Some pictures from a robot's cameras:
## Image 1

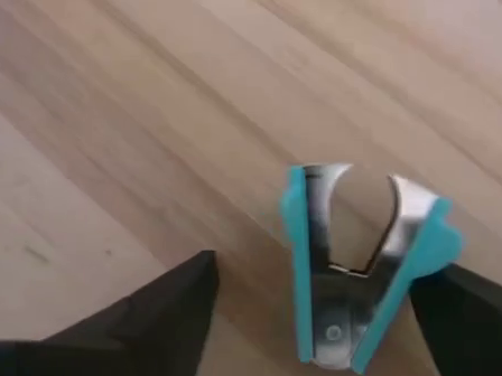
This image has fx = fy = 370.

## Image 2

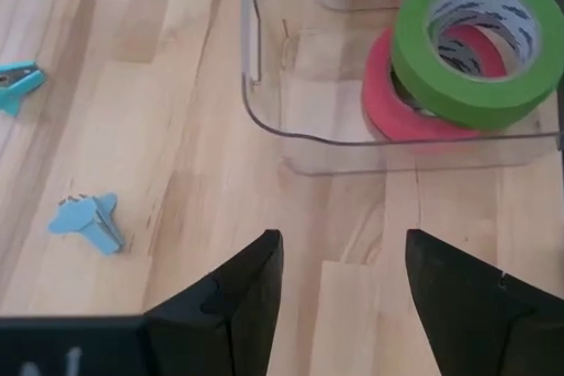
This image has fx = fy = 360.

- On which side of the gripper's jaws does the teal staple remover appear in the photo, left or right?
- Left
